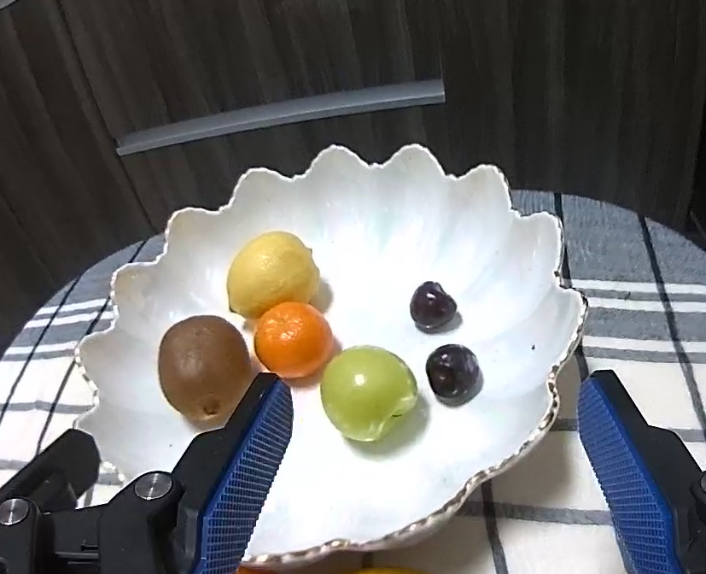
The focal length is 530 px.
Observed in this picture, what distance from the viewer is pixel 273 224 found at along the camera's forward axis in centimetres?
38.1

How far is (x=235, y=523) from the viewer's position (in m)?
0.087

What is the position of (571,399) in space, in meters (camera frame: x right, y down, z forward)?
(0.117, 0.063, 0.265)

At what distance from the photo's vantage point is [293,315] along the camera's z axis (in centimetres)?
30.2

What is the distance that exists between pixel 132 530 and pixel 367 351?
0.188m

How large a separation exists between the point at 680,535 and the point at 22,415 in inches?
16.89

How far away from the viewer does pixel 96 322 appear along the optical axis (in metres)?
0.411

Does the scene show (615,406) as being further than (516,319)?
No

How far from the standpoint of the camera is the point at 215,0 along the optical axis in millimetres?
665

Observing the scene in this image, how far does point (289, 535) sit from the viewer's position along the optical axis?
0.234 meters

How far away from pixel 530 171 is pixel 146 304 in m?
0.660

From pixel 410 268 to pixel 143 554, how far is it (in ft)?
0.980

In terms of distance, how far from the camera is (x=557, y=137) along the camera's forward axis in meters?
0.751

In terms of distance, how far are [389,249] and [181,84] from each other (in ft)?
1.917

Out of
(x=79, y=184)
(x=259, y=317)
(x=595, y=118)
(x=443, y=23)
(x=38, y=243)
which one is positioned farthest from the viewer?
(x=38, y=243)

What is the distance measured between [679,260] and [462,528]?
23.1cm

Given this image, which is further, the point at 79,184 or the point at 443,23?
the point at 79,184

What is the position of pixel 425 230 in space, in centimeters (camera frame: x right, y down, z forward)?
(4.8, -3.8, 34.8)

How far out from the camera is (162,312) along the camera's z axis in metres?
0.342

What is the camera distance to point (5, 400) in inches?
14.36

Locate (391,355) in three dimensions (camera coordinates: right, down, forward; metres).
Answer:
(0.018, 0.033, 0.254)

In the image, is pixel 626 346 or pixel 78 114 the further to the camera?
pixel 78 114

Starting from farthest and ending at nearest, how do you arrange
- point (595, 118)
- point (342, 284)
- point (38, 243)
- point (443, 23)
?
point (38, 243), point (595, 118), point (443, 23), point (342, 284)
